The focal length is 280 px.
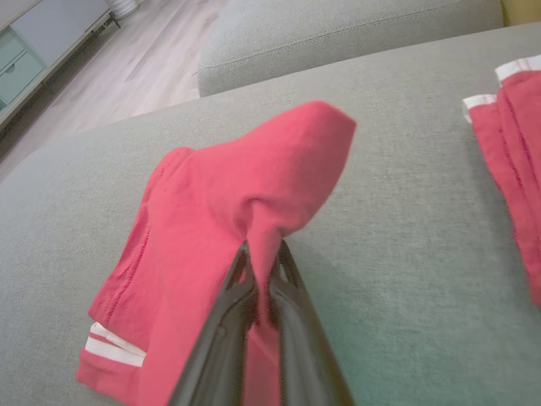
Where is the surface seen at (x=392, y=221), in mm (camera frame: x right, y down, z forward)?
(85, 13, 196)

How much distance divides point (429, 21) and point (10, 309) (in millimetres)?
696

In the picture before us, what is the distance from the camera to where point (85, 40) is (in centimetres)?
265.3

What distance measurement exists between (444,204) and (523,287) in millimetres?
65

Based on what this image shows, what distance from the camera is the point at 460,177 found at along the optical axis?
20.0cm

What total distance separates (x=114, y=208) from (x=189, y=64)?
1.46 m

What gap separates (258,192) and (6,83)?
249.4 cm

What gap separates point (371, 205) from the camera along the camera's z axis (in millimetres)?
207

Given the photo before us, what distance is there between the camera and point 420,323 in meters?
0.16

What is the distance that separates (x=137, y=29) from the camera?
2.40 m

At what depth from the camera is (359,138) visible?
9.88 inches

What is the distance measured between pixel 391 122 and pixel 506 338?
0.18m

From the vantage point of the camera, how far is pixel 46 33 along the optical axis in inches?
78.58

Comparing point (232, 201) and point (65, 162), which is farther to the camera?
point (65, 162)

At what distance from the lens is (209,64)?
599mm

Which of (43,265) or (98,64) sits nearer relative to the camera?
(43,265)

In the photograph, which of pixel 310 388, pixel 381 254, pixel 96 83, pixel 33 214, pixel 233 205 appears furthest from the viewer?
pixel 96 83

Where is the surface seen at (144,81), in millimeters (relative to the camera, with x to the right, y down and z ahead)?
(-717, -690, 1603)

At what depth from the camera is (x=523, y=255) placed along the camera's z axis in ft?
0.44

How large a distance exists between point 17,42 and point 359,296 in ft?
8.71

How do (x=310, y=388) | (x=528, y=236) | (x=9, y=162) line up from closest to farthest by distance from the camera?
1. (x=310, y=388)
2. (x=528, y=236)
3. (x=9, y=162)

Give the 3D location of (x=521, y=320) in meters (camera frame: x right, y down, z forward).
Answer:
(0.134, 0.062, 0.144)

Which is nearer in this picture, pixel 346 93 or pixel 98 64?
pixel 346 93
